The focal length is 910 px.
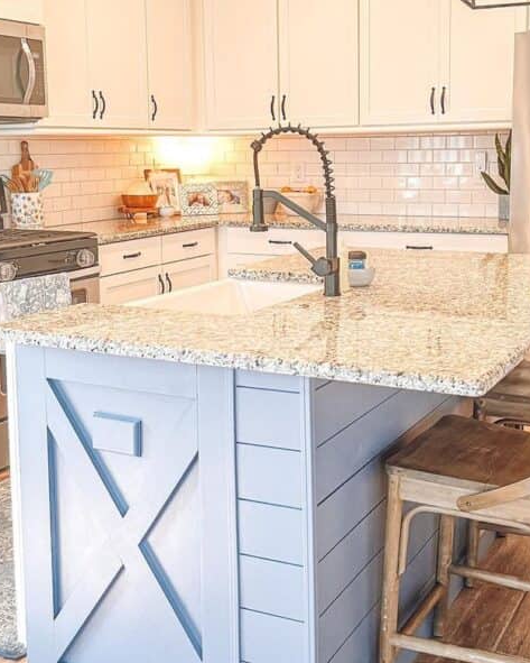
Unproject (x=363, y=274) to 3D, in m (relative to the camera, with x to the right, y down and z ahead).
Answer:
(0.29, -0.17, 2.65)

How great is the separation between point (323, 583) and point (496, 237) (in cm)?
294

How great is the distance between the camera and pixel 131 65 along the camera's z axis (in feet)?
15.8

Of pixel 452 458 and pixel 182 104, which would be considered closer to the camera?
pixel 452 458

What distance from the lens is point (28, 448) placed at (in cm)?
219

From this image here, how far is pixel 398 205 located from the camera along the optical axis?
5.24 m

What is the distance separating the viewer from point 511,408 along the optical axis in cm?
263

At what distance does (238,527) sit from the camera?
6.26 ft

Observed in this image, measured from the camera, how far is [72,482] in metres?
2.14

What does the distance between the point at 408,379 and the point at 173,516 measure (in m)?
0.69

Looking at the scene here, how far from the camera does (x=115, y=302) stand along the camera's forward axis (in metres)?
4.48

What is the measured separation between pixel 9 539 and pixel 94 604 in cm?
115

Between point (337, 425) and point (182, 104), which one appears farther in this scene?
point (182, 104)

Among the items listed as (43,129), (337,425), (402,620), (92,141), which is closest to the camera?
(337,425)

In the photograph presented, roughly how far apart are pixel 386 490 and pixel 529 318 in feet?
1.77

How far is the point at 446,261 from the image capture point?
10.3 ft

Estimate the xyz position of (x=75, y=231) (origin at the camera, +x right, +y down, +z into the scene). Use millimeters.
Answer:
(-914, -483, 4372)

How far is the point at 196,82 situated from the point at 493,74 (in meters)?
1.79

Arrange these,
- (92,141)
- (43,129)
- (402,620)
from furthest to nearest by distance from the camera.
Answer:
(92,141) → (43,129) → (402,620)

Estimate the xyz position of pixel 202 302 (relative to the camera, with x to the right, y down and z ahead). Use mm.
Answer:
(-200, -95, 2908)

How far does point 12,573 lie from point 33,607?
2.35ft

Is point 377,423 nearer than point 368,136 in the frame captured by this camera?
Yes

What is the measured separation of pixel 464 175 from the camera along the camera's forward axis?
503cm
